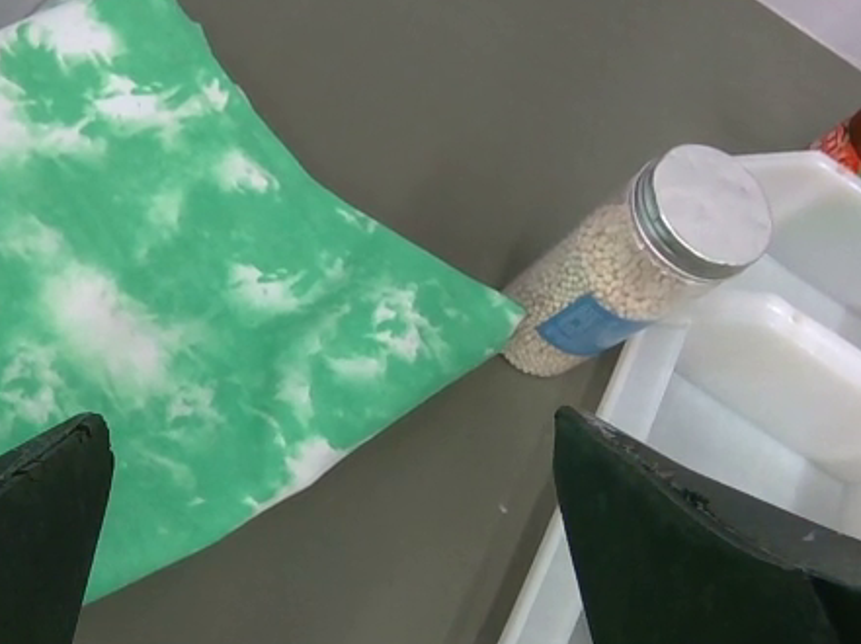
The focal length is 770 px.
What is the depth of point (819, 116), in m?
0.57
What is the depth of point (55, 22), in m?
0.37
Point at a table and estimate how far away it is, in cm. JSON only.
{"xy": [471, 57], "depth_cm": 50.0}
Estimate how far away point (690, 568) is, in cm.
9.1
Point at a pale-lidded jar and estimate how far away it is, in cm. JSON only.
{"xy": [639, 262], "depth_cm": 31.4}
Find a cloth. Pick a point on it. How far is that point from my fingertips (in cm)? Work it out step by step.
Where the fingertips would meet: pixel (328, 429), depth ~ 14.9 cm
Cloth: pixel (120, 250), depth ~ 36.3 cm
Ahead = object depth - fingertip depth = 36.3 - 14.9 = 21.4 cm
Right of the fingertips ~ -9.8 cm
Down from the fingertips ~ -5.7 cm
Total distance = sqrt(ahead**2 + right**2 + down**2) = sqrt(21.4**2 + (-9.8)**2 + (-5.7)**2) = 24.2 cm
